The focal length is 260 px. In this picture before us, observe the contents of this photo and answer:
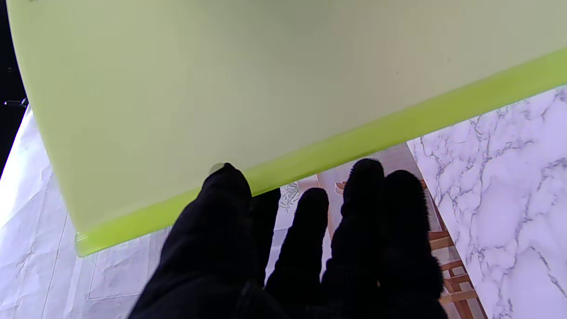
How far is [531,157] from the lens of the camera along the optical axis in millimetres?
251

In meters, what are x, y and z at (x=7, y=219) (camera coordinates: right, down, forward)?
(-0.710, 0.154, 0.619)

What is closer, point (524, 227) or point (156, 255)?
point (524, 227)

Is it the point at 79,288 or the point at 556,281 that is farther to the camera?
the point at 79,288

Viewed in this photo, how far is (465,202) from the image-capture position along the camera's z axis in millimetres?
361

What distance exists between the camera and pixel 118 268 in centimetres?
53.5

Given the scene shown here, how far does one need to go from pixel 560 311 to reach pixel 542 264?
44mm

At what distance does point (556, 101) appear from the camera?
22.1cm

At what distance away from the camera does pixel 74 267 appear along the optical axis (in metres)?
0.542

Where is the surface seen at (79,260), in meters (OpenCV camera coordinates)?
(-0.459, 0.227, 0.548)

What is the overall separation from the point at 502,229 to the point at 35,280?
870 mm

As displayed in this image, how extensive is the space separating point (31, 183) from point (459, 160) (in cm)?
97.8

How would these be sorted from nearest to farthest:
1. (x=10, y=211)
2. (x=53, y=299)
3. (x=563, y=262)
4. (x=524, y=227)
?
(x=563, y=262), (x=524, y=227), (x=53, y=299), (x=10, y=211)

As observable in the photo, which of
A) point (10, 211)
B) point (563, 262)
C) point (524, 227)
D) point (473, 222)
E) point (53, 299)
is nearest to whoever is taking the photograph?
point (563, 262)

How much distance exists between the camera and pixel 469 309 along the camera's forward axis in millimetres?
442

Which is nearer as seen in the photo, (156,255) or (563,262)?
(563,262)

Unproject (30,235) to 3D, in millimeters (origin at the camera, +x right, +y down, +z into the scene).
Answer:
(-617, 185, 590)

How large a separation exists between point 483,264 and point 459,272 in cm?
16.9

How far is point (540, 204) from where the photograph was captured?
0.248 meters

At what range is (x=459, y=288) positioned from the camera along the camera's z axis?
1.523ft

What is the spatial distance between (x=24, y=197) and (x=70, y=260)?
0.259 meters

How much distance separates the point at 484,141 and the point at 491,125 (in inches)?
0.89

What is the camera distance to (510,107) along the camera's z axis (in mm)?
270
